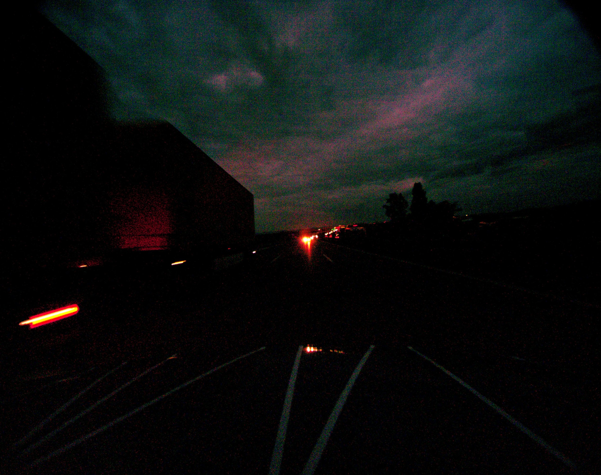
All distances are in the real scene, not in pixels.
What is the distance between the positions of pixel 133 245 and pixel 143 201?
96 cm

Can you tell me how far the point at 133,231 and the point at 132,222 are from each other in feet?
0.59

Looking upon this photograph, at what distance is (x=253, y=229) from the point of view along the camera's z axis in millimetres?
11568

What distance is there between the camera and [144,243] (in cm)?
444

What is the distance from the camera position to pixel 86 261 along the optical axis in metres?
2.64

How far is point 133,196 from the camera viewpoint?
450 cm

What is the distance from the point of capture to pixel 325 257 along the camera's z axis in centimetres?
1661

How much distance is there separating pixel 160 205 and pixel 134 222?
674 millimetres

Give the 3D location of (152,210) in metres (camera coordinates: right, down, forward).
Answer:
(-3.16, -0.62, 4.47)

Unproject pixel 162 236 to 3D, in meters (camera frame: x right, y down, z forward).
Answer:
(-2.95, -0.06, 4.47)

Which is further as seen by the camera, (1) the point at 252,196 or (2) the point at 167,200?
(1) the point at 252,196

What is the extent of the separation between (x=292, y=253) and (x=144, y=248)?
17134mm

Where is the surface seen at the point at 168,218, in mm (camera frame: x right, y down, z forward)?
(-2789, -455, 4421)

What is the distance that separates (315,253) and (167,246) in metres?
17.1

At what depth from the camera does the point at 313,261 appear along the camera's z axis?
14.1 m

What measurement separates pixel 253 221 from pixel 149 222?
23.2 ft

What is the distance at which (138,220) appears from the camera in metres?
4.53

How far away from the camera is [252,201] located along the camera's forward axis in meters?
11.5

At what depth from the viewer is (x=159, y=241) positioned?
4.48 meters

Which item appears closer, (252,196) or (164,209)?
(164,209)
